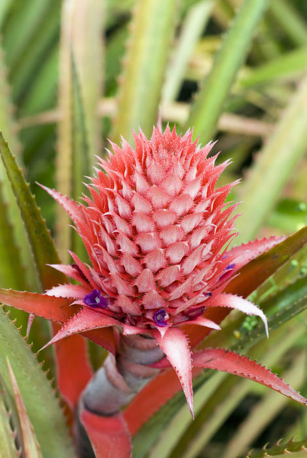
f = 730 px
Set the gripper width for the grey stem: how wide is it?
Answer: The grey stem: about 0.9 inches.
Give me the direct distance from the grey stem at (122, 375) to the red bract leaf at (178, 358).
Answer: My estimate is 2.6 inches.
